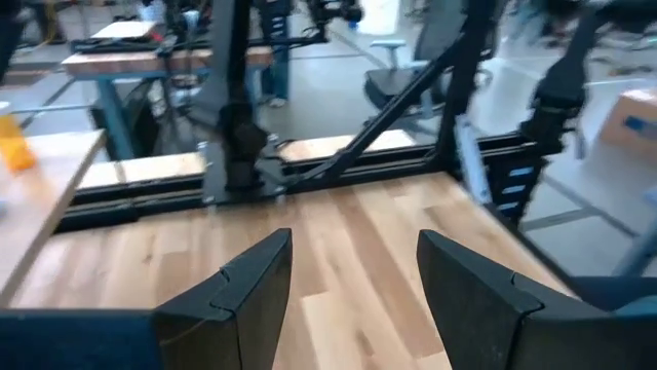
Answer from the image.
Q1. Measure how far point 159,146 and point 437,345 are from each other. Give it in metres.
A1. 2.07

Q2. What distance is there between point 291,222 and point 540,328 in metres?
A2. 0.45

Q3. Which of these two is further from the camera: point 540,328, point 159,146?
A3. point 159,146

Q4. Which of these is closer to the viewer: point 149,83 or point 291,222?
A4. point 291,222

